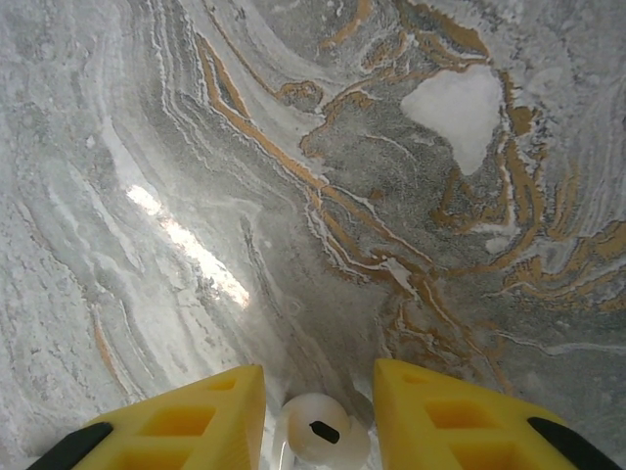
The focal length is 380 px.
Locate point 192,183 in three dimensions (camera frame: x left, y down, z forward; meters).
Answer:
(0.030, -0.013, 0.094)

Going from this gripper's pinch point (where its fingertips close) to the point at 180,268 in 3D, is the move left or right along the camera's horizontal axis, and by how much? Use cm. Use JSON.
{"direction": "left", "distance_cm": 3.6}

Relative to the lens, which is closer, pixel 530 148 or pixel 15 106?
pixel 530 148

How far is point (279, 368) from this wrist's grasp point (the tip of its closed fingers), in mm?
12

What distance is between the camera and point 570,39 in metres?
0.073

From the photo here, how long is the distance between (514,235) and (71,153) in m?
0.110

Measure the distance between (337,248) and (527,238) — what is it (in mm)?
41

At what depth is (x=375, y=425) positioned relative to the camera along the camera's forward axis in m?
0.097

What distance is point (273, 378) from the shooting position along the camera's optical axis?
3.95 inches

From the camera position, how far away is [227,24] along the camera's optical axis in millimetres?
85

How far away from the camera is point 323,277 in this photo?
9.2 cm

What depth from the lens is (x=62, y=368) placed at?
11.5 cm

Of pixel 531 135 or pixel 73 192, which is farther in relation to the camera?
pixel 73 192

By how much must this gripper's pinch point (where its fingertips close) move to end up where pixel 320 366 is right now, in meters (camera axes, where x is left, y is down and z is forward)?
(0.000, -0.002, 0.003)

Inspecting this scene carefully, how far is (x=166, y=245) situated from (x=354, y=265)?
0.049 meters

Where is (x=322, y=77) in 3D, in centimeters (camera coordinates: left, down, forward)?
(-0.2, -3.4, 8.3)

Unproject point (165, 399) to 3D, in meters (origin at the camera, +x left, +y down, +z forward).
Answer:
(0.028, 0.032, 0.072)

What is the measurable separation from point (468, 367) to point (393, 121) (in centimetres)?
5.9

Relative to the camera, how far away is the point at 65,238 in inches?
4.14

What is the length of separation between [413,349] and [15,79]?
0.400ft

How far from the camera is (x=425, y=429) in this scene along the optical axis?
2.40 inches

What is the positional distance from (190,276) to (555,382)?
0.091 meters

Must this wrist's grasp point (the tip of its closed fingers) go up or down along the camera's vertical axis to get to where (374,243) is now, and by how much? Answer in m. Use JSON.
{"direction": "up", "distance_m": 0.034}

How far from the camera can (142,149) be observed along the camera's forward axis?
3.74 inches
